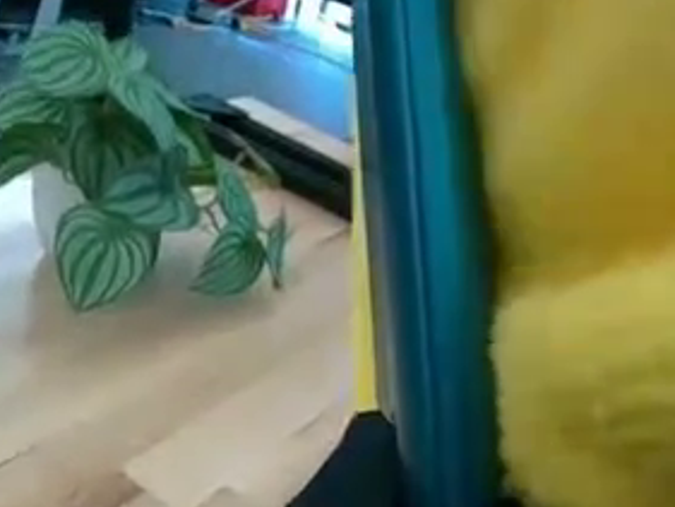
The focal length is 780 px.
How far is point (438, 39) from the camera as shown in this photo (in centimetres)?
8.1

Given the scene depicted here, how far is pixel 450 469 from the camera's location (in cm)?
7.3

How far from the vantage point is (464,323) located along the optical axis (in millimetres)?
76

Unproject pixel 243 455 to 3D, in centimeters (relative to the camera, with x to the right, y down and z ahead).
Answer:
(-5.2, 11.4, 43.2)

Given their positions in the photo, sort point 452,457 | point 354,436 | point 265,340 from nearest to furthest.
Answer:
point 452,457 → point 354,436 → point 265,340

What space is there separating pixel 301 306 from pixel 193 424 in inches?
6.70

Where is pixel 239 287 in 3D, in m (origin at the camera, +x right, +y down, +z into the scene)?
(-0.068, 0.024, 0.543)

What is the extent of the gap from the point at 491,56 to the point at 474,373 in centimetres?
3.2

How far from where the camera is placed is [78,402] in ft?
1.431

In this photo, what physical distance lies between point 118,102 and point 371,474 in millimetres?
444

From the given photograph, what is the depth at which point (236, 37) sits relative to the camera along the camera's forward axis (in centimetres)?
406.0

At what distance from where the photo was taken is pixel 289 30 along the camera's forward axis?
418.1 cm

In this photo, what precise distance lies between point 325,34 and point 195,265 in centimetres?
368.7

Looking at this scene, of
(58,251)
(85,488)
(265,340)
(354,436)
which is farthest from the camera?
(265,340)

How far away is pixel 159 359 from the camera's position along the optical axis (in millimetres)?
492

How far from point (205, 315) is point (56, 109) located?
0.540 feet

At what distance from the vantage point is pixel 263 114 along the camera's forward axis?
91.3 centimetres

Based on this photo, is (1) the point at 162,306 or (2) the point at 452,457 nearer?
(2) the point at 452,457

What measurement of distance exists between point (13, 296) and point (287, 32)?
3873 mm

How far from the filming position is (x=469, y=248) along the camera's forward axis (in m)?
0.078

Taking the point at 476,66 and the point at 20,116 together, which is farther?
the point at 20,116

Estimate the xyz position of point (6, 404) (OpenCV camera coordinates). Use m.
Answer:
(-0.179, 0.082, 0.420)
